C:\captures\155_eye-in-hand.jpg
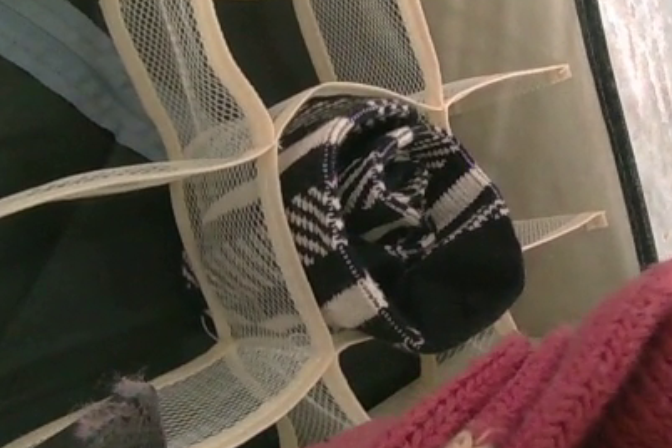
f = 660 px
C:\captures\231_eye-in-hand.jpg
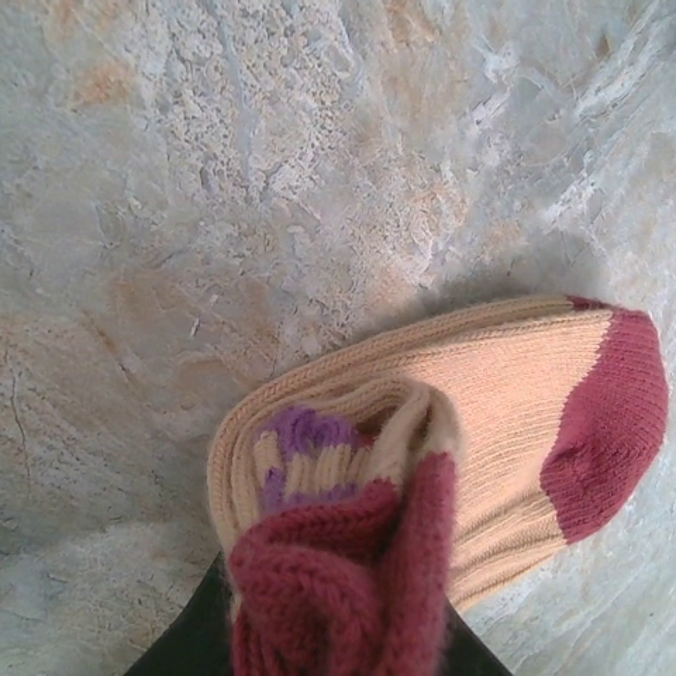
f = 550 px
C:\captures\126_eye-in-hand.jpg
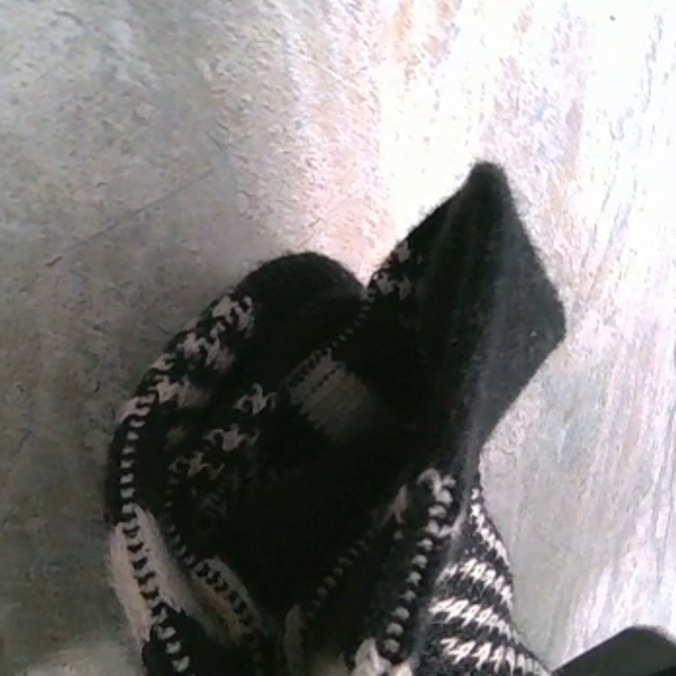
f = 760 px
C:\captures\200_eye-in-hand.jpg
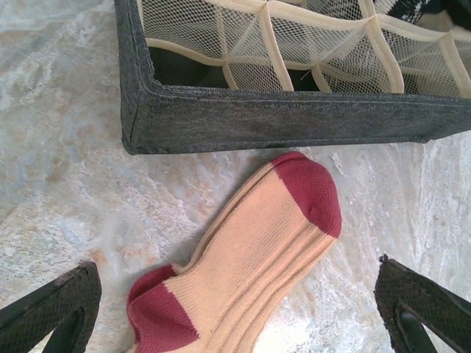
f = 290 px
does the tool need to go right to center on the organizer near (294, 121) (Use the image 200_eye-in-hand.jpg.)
Yes

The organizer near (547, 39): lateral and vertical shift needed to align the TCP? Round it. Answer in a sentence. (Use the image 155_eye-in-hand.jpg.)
Aiming the tool tip at the organizer near (547, 39) without moving forward requires 0.05 metres to the right and 0.00 metres up.

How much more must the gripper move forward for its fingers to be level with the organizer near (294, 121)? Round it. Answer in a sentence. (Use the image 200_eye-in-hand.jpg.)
Measured along the approach axis, the fingertips are short of the organizer near (294, 121) by 0.10 metres.

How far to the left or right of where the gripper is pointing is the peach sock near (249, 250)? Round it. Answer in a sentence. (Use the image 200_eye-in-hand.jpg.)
Lining my fingers up with the peach sock near (249, 250) takes a sideways move of 0.01 metres to the right.

